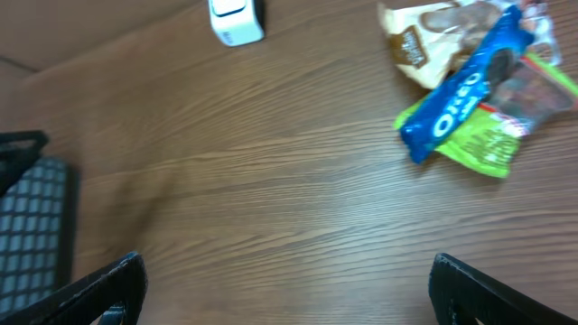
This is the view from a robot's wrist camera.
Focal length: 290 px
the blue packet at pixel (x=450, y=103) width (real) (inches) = 2
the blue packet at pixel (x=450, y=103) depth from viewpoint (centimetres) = 34
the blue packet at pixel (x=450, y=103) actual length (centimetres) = 18
